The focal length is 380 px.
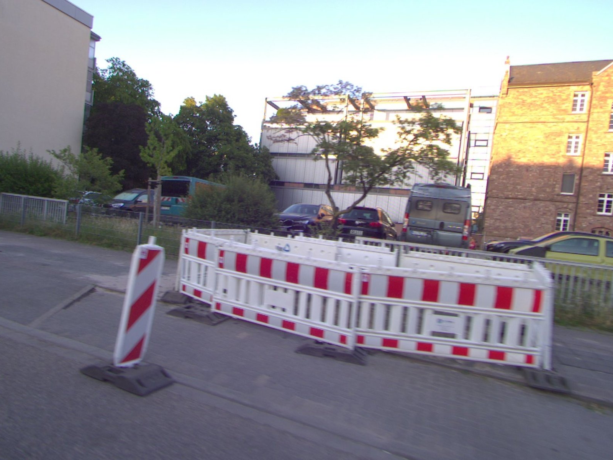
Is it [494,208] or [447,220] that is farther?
[494,208]

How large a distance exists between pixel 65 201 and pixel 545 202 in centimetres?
4207

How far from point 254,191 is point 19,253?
6386 mm

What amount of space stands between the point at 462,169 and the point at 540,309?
4.81m

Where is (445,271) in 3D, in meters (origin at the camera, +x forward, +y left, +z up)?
(6.71, -2.43, -0.70)

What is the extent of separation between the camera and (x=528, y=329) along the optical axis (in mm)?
6246

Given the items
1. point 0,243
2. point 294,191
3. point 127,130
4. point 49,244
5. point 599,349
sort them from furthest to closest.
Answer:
point 294,191
point 127,130
point 49,244
point 0,243
point 599,349

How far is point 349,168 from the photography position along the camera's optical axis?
863 cm

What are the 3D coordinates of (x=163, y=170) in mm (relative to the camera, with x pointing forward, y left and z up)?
(13766, 5272, 2099)

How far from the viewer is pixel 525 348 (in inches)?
227

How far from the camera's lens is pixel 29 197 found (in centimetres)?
1410

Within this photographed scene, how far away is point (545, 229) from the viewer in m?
39.5

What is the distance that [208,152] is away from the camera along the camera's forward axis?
4402cm

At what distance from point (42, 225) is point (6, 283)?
779 centimetres

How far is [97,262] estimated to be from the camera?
29.2ft

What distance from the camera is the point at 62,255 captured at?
927 centimetres

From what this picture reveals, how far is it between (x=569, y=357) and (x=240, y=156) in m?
38.5

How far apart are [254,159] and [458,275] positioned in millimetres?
36935

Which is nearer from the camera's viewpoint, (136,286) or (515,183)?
(136,286)

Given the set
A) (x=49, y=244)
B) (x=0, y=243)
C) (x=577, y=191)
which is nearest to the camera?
(x=0, y=243)

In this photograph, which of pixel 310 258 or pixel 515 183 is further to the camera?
pixel 515 183

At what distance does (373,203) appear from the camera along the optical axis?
1813 inches

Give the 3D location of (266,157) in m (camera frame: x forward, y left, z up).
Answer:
(46.99, 5.04, 8.59)
